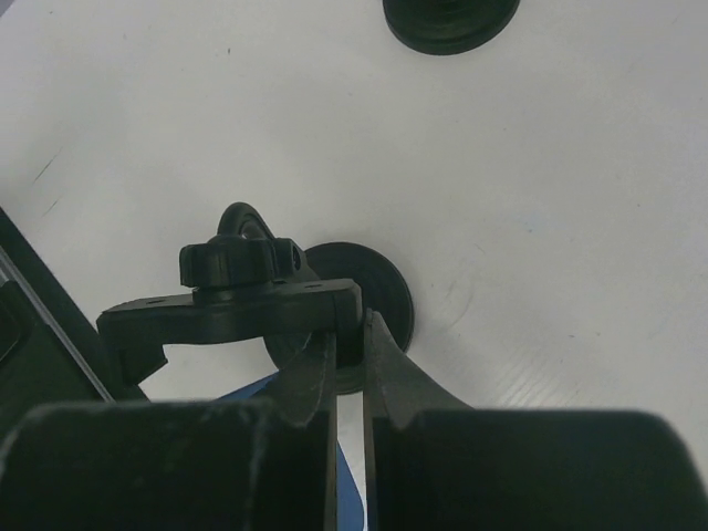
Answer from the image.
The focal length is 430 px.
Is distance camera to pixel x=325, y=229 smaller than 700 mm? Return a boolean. True
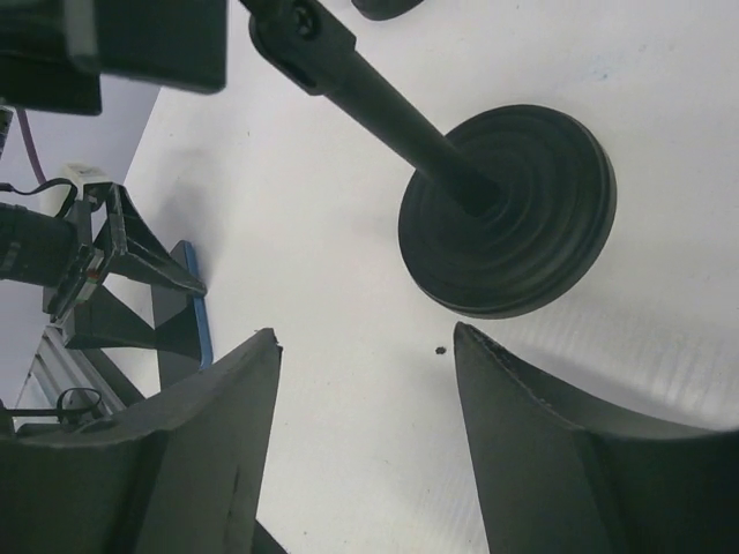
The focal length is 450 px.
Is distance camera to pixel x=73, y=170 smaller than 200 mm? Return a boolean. False
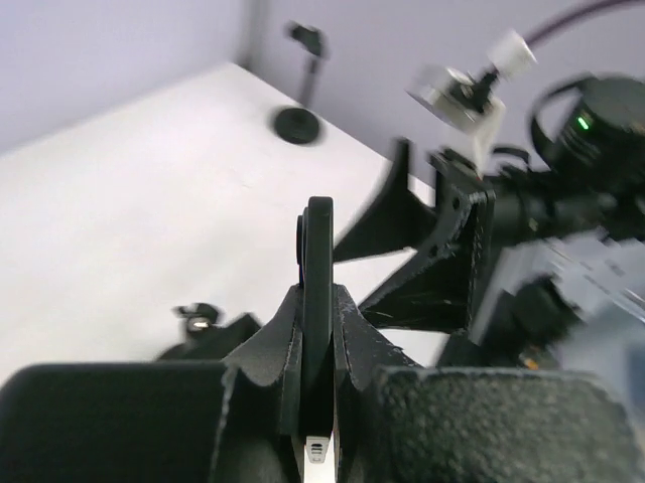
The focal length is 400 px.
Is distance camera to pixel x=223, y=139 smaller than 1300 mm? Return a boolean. True
